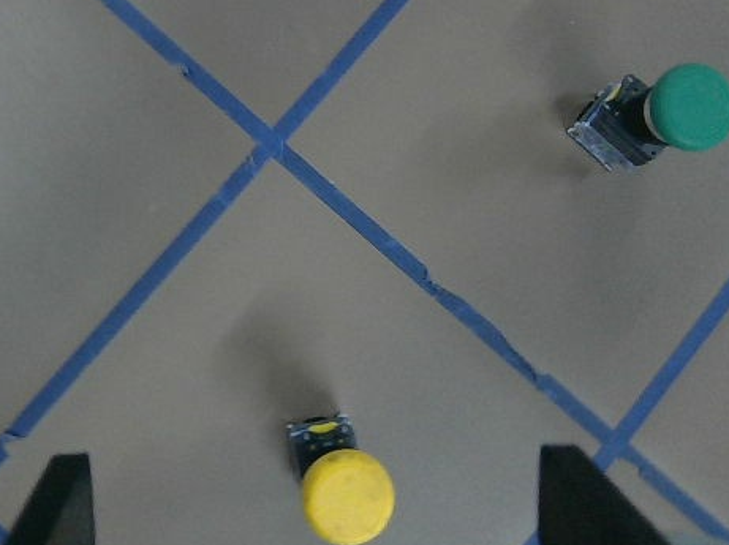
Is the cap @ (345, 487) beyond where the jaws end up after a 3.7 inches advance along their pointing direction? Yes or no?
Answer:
yes
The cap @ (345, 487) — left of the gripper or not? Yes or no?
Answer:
no
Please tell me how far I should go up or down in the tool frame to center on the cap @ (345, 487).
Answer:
down: 2.9 inches
